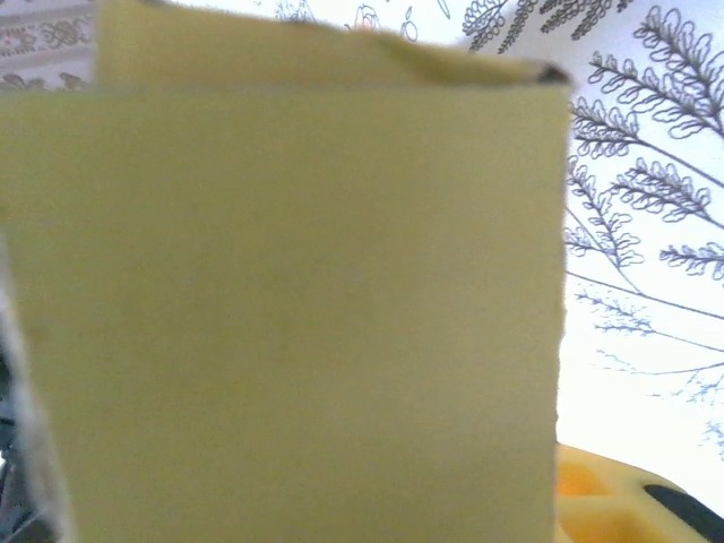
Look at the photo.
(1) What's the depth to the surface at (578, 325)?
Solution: 11.2 centimeters
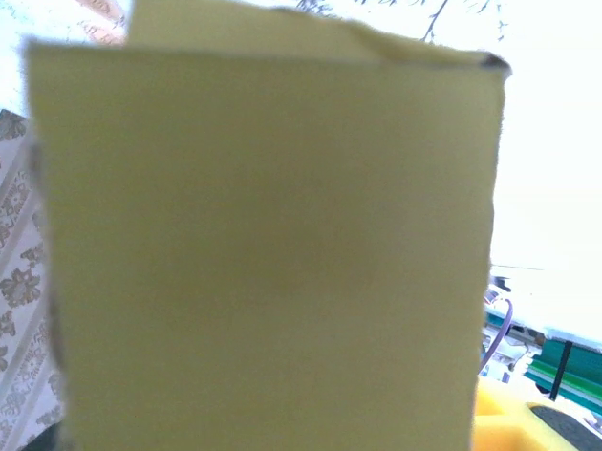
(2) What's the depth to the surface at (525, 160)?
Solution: 14.2 centimeters
